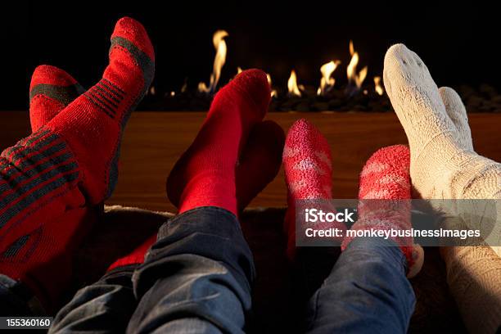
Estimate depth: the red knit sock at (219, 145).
Along the camera's viewing axis, the red knit sock at (219, 145) is 98.4 cm out.
